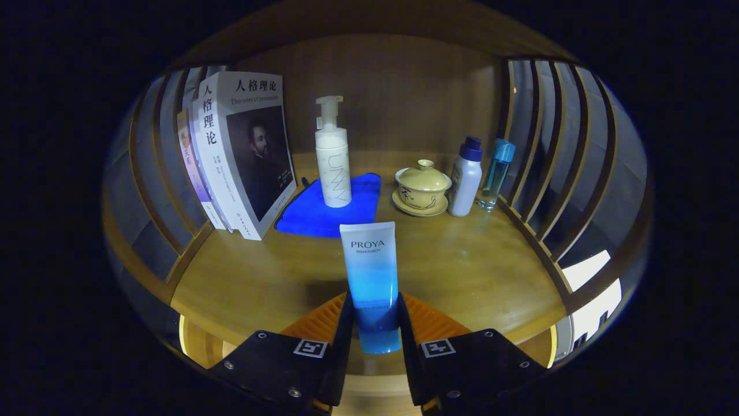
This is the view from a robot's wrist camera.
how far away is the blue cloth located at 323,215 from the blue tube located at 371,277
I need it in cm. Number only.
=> 15.2
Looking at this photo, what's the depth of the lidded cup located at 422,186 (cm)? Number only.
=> 24.0
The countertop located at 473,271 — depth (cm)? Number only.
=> 19.4
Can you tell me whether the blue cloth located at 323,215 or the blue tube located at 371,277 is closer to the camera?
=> blue tube
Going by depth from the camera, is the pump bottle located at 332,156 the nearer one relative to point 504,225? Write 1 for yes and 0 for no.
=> 1
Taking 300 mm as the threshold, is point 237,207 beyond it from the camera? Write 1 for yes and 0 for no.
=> 0
